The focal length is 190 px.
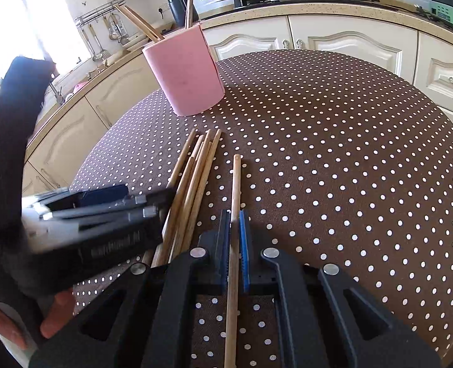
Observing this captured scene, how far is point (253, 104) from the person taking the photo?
0.709ft

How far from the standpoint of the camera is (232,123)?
0.672ft

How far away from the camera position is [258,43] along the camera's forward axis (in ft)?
1.74

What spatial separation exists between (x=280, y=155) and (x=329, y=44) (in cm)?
52.1

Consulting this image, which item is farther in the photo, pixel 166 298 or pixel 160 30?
pixel 160 30

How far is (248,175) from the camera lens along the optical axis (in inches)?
6.14

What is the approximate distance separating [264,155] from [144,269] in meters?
0.13

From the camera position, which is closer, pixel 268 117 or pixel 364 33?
pixel 268 117

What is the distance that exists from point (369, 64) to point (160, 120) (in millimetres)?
352

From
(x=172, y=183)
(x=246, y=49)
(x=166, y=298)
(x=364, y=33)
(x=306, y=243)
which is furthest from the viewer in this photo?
(x=246, y=49)

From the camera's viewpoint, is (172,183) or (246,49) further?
(246,49)

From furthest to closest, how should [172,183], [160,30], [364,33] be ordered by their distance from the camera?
[160,30]
[364,33]
[172,183]

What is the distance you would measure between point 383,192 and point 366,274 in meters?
0.06

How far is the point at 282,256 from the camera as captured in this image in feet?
0.25

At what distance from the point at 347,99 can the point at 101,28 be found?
170.2 cm

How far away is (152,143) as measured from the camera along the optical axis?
235mm

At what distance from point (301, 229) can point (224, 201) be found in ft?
0.20

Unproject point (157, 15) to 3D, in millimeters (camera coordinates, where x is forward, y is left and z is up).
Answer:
(1104, 632, 1426)

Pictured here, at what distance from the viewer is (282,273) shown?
0.07 metres

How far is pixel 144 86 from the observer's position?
917mm

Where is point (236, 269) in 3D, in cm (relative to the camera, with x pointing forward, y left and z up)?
(11.4, -0.6, -5.4)

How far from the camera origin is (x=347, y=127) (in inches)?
5.88

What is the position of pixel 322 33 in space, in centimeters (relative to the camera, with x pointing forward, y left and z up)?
(38.0, -28.0, 43.1)
